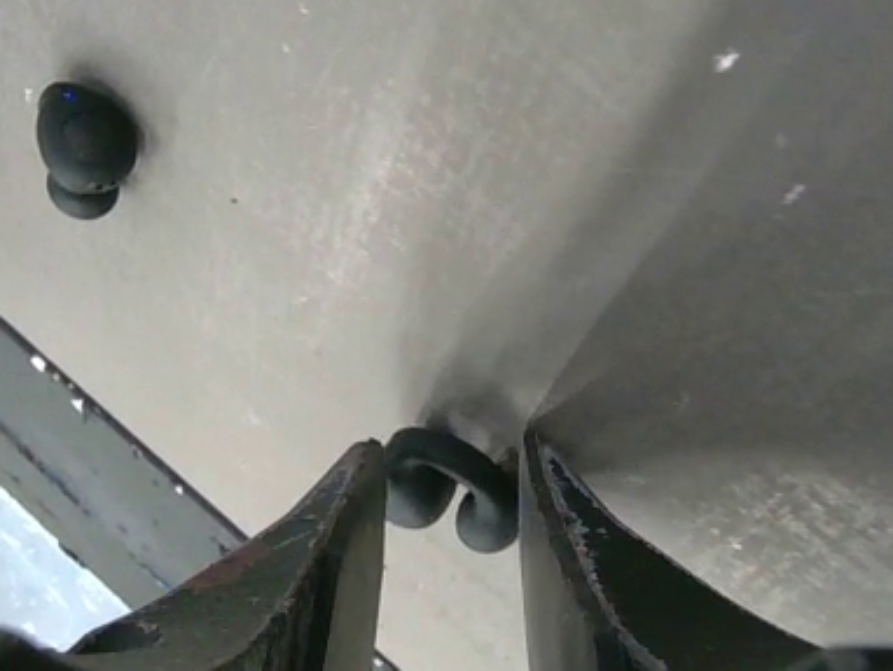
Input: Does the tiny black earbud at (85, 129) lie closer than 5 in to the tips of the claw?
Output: Yes
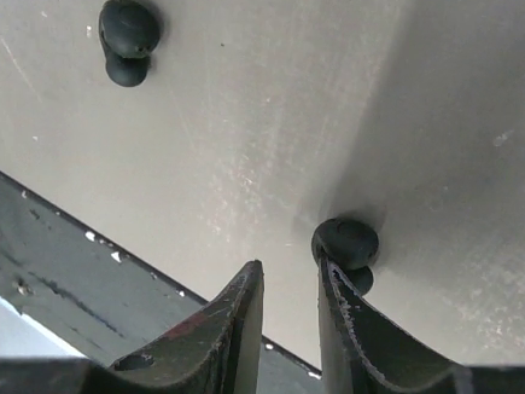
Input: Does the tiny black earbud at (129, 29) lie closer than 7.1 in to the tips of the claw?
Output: Yes
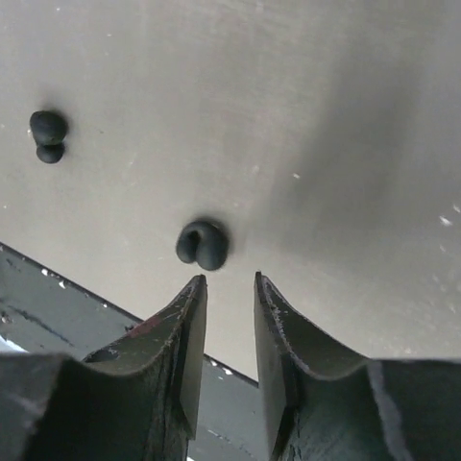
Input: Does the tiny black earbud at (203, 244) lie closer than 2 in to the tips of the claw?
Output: Yes
